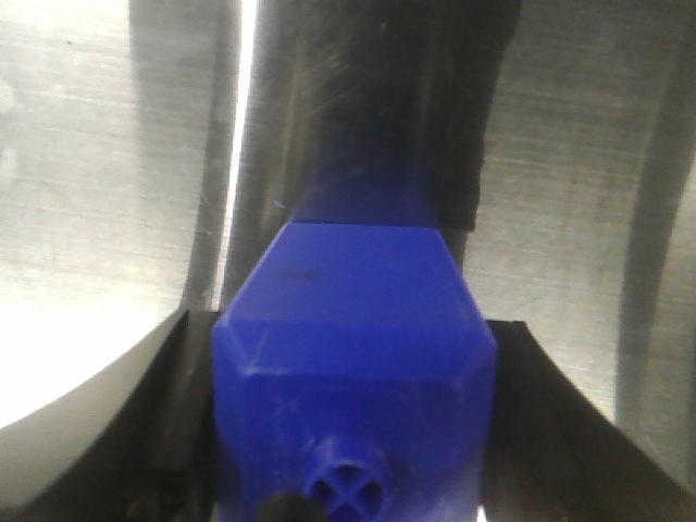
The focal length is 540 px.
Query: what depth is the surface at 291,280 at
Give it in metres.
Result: 0.102
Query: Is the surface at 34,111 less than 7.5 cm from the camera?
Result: no
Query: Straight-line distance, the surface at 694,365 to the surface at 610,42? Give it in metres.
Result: 0.094
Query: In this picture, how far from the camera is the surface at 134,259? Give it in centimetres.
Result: 15.8
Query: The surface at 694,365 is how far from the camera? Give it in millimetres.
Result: 155
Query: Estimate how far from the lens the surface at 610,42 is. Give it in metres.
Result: 0.136
